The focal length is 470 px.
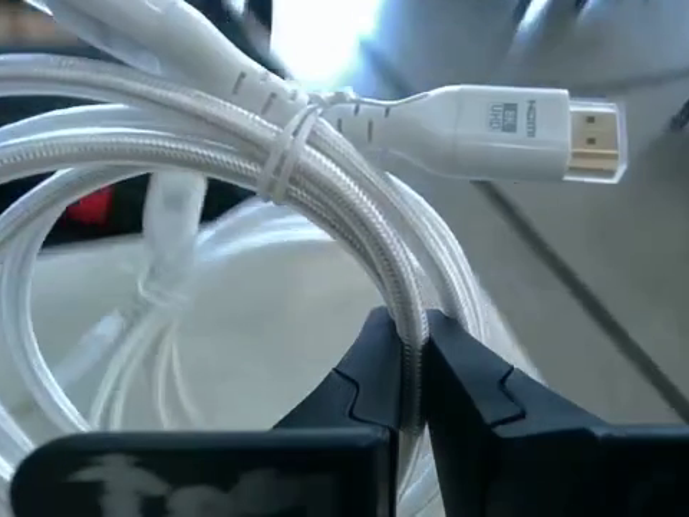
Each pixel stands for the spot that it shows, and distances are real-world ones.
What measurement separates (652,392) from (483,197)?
0.831 m

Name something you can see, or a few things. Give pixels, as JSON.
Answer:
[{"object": "coiled white cable", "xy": [204, 158]}]

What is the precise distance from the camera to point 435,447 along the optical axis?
88mm

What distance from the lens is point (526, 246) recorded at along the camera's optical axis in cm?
157.9

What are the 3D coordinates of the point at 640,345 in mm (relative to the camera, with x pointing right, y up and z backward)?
(950, -278, -1425)

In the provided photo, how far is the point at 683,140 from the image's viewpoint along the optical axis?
227.2cm

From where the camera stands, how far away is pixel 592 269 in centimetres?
158.1

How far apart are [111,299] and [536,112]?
0.753 feet

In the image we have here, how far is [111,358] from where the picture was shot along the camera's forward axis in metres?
0.229

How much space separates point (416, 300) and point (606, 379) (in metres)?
1.492

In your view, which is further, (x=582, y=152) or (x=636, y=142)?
(x=636, y=142)

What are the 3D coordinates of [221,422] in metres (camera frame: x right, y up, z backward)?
(-0.058, -0.078, -0.225)

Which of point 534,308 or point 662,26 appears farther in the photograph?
point 662,26

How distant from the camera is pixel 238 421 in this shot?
0.228 metres

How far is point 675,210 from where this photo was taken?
189.6 cm

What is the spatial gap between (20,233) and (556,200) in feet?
6.225

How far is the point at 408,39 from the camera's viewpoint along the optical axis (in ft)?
7.384

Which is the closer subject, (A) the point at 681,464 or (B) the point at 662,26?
(A) the point at 681,464
